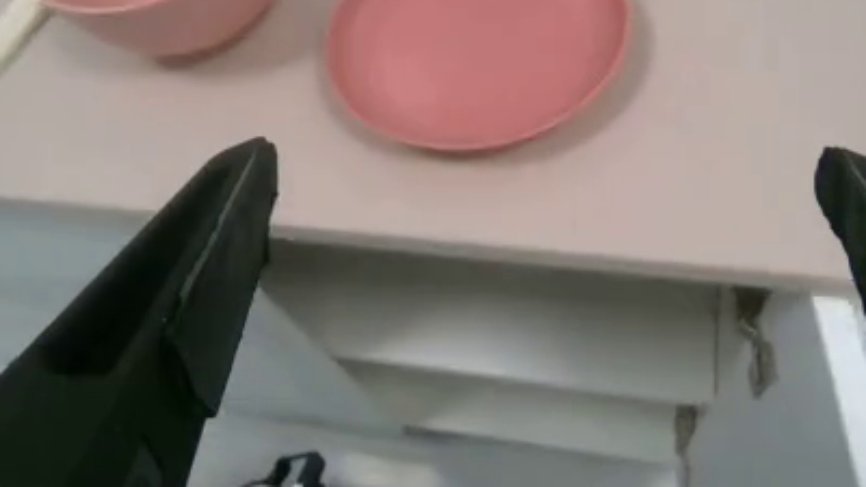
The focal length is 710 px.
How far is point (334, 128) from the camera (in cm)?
38.4
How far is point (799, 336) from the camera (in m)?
0.366
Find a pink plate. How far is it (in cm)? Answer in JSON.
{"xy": [481, 18], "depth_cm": 41.5}
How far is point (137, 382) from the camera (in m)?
0.075
